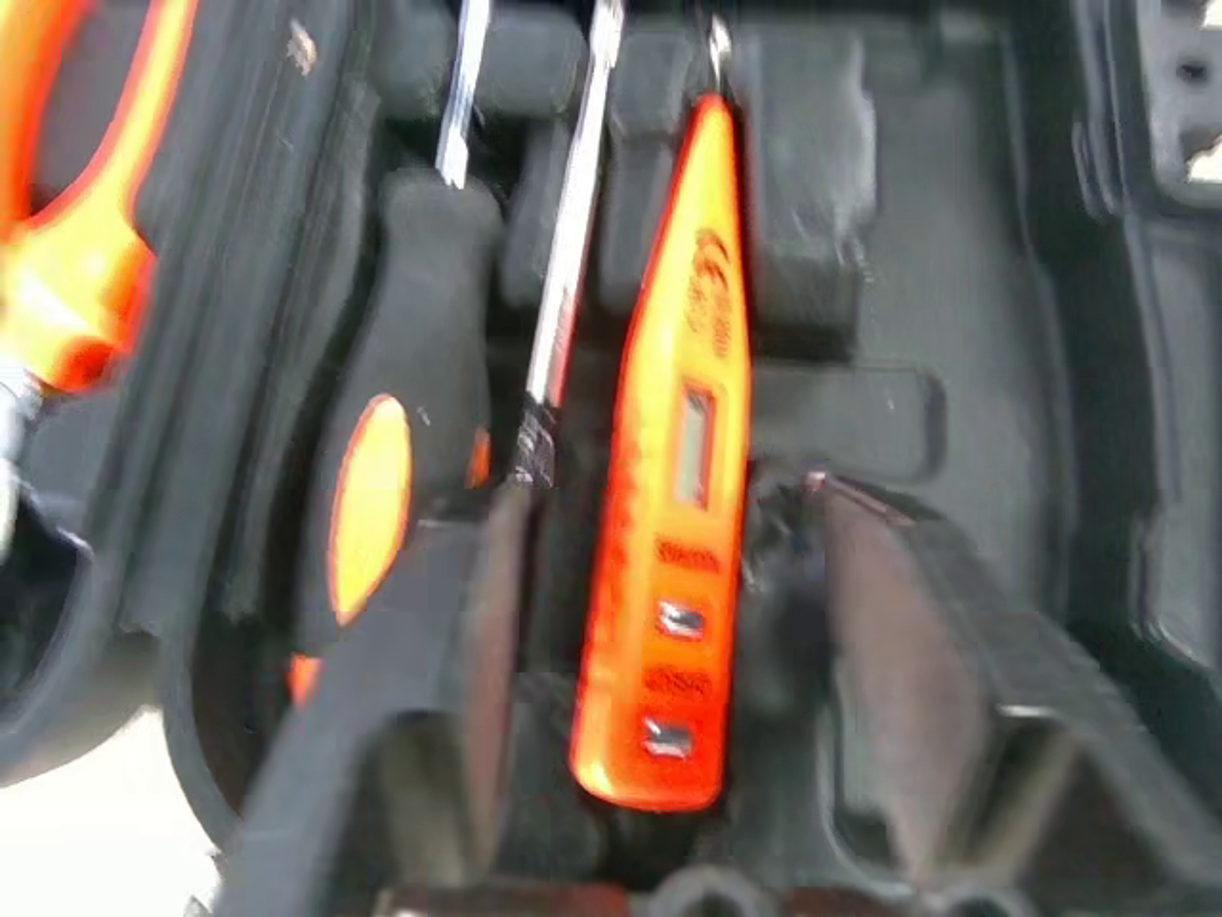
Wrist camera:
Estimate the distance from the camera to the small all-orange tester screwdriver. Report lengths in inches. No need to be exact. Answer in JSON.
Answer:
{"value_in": 4}
